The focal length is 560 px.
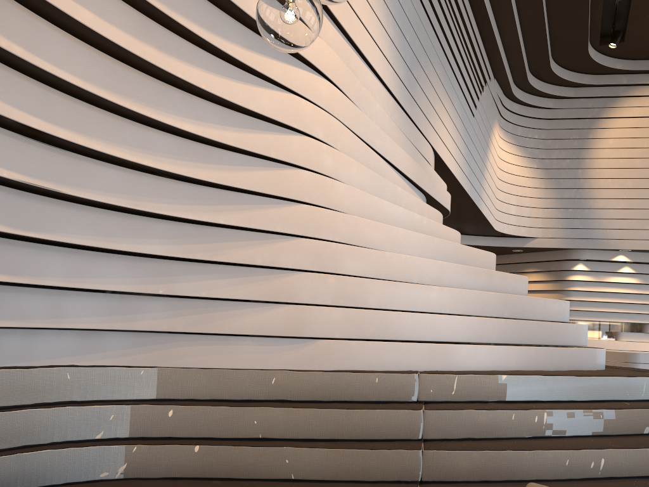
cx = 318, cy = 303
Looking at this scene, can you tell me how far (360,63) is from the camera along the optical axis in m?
3.57

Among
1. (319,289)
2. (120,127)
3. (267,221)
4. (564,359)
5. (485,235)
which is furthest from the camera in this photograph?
(485,235)

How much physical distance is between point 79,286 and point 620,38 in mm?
9900

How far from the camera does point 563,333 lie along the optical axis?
419cm

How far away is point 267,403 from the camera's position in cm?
291

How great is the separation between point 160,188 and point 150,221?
164mm

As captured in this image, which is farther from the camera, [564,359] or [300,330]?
[564,359]

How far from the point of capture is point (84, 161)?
2268 millimetres

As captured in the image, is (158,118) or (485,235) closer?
(158,118)

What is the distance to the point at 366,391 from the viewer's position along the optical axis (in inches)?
122

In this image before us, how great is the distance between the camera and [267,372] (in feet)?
9.66

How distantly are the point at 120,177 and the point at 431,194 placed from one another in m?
3.21

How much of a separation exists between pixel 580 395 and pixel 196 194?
2.71 metres

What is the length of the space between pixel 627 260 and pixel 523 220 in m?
2.01

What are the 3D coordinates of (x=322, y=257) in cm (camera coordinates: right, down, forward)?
(3, -26, 306)

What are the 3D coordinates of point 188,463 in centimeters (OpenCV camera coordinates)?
(-62, 77, 269)

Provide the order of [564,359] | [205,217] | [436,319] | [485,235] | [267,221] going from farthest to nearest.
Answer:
[485,235] > [564,359] > [436,319] > [267,221] > [205,217]

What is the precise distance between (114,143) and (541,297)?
10.0 m

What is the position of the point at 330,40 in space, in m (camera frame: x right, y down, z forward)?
(0.07, -1.48, 3.15)

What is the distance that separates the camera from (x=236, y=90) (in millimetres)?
2600

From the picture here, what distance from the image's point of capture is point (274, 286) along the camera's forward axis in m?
2.93

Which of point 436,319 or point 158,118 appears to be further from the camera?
point 436,319

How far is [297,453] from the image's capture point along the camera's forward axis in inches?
109
